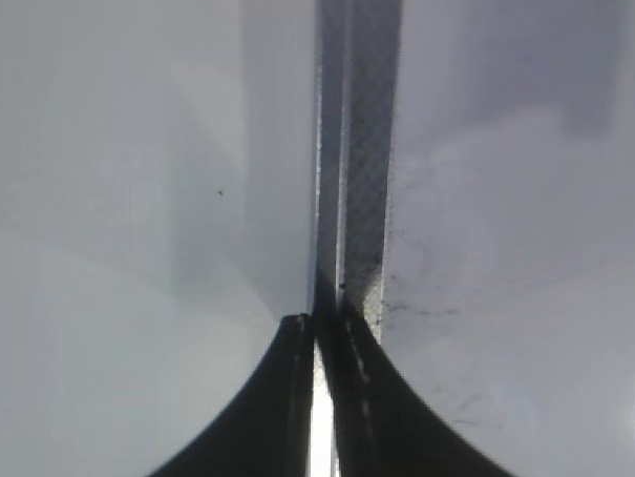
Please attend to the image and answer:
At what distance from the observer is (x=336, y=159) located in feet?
0.43

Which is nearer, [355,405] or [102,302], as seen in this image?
[355,405]

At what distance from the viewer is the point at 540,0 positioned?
12.0 cm

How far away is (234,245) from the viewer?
5.54 inches

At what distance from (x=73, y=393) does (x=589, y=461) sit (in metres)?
0.16

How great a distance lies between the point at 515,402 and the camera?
0.15 metres

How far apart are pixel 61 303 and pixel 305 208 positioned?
74mm

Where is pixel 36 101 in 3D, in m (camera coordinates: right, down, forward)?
(-0.070, -0.034, 0.129)

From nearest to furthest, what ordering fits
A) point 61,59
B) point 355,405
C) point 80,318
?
1. point 355,405
2. point 61,59
3. point 80,318

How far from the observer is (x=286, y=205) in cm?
13.8

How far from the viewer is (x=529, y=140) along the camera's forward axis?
131mm

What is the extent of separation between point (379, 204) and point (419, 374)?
5.2 cm

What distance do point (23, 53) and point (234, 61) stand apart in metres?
0.05

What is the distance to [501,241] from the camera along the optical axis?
0.455 feet

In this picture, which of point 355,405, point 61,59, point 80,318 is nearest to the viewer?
point 355,405

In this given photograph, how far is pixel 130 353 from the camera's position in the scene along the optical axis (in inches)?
5.95

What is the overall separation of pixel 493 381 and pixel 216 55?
4.63 inches

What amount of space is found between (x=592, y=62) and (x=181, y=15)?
100 millimetres

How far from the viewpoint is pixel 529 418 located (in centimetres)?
15.6

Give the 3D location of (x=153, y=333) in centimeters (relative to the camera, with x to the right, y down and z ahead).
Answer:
(-4.7, 2.7, 14.9)

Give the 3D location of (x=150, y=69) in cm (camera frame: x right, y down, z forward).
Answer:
(-4.1, -4.2, 12.6)

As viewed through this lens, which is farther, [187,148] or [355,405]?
[187,148]
